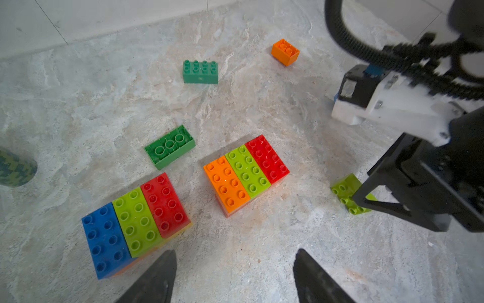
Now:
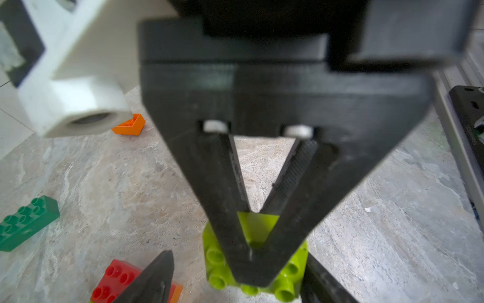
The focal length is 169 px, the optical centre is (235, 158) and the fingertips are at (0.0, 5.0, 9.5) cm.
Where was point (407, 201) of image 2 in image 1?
[466, 265]
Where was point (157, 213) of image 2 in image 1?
[280, 130]
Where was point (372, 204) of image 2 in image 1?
[437, 244]
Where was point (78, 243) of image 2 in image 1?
[225, 109]
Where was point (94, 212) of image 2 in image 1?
[239, 97]
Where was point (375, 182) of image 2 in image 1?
[450, 235]
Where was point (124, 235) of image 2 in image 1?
[254, 126]
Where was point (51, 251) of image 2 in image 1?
[208, 101]
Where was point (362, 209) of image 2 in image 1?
[426, 240]
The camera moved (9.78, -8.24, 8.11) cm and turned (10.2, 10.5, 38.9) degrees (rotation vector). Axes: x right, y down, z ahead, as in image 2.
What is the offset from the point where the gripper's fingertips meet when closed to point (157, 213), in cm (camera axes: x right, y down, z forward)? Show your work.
In image 1: (280, 130)
Lens distortion: small
With the camera's turn undone = (280, 130) rotated by (-10.2, -10.5, -38.9) degrees = (233, 147)
Shift in x = 233 - 157 = 76 px
Pixels from centre = 233 - 235 = -2 px
Depth = (focal length * move right - pixels from centre * move ahead) / shift = (169 * 9.78 - (-2) * 8.11) / 76 = (1652.82 - (-16.22)) / 76 = 1669.04 / 76 = 22.0 cm
Right of the camera: about -10.1 cm
Down from the camera: about 6.7 cm
From the fingertips = (right, down, depth) - fingertips = (-10.1, 6.7, 22.0) - (0.0, 5.0, 9.5) = (-10.1, 1.7, 12.5) cm
If I closed now, would that point be between the fingertips? no
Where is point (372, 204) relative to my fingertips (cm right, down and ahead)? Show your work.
In image 1: (437, 244)
Lens distortion: small
With the camera's turn undone = (437, 244) rotated by (-10.2, -10.5, -38.9) degrees = (396, 142)
Shift in y = 142 - 204 = -62 px
Pixels from centre = 142 - 158 = -16 px
Depth = (focal length * move down - pixels from centre * move ahead) / shift = (169 * (-8.24) - (-16) * 8.11) / (-62) = (-1392.56 - (-129.76)) / (-62) = -1262.8 / (-62) = 20.4 cm
Right of the camera: about 16.6 cm
Down from the camera: about 5.1 cm
From the fingertips = (right, down, depth) - fingertips = (16.6, 5.1, 20.4) - (0.0, 5.0, 9.5) = (16.6, 0.1, 10.9) cm
If I closed now, would that point be between the fingertips? no
